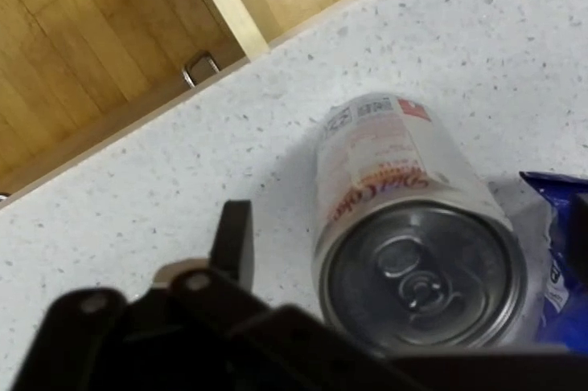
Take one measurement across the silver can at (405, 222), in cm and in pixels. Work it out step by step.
Physical size ≈ 5.1 cm
Endpoints: (317, 222), (509, 222)
Size in the image = 509 - 317 = 192 px
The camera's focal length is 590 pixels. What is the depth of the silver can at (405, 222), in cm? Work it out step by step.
Distance = focal length * physical size / size in the image = 590 * 5.1 / 192 = 15.7 cm
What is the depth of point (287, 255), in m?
0.27
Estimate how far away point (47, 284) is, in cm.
27.0
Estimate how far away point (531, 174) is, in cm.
22.3
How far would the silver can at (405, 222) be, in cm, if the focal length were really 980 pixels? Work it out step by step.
Distance = focal length * physical size / size in the image = 980 * 5.1 / 192 = 26.0 cm
